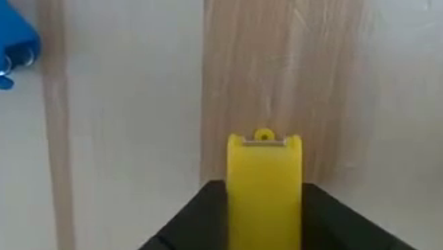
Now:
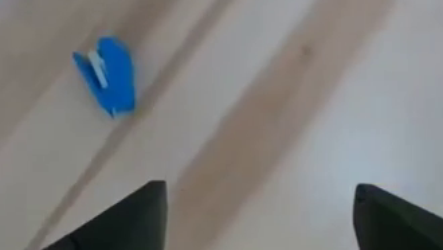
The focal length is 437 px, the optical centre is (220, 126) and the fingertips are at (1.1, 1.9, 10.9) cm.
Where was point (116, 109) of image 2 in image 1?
[0, 65]
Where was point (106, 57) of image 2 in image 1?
out of view
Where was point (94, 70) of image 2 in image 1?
out of view
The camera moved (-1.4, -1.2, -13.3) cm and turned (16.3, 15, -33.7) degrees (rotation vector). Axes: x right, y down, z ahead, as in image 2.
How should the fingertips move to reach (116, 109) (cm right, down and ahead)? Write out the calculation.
Same point in image 1: (0, 65)
Lens distortion: small
With the camera's turn undone = (0, 65) rotated by (-16.3, -15, 33.7) degrees = (-99, 22)
Parallax in x = -99 − 116 = -215 px
Pixels from centre = -99 − 220 = -319 px
Depth = (focal length × move right − pixels from centre × move ahead) ÷ parallax = (437 × (-1.4) − (-319) × (-13.3)) ÷ (-215) = (-611.8 − 4242.7) ÷ (-215) = -4854.5 ÷ (-215) = 22.6 cm
Right of the camera = (x − centre x) × depth ÷ focal length = (116 − 220) × 22.6 ÷ 437 = -5.4 cm
Down from the camera = (y − centre y) × depth ÷ focal length = (109 − 126) × 22.6 ÷ 437 = -0.9 cm
From the fingertips = (right, down, depth) − fingertips = (-5.4, -0.9, 22.6) − (1.1, 1.9, 10.9) = (-6.5, -2.8, 11.7) cm
Between the fingers? no
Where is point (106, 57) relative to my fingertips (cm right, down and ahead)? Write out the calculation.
Same point in image 1: out of view, so can't triangulate
Depth ≈ 22.1 cm
Right of the camera = (x − centre x) × depth ÷ focal length = (106 − 220) × 22.1 ÷ 437 = -5.8 cm
Down from the camera = (y − centre y) × depth ÷ focal length = (57 − 126) × 22.1 ÷ 437 = -3.5 cm
From the fingertips = (right, down, depth) − fingertips = (-5.8, -3.5, 22.1) − (1.1, 1.9, 10.9) = (-6.9, -5.4, 11.2) cm
Between the fingers? no
